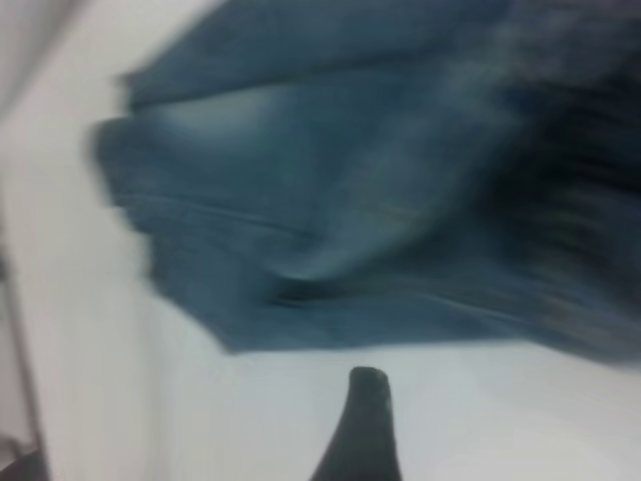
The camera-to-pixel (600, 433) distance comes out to 0.262m.
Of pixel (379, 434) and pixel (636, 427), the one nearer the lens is pixel (379, 434).
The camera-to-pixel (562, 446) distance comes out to 0.278m.
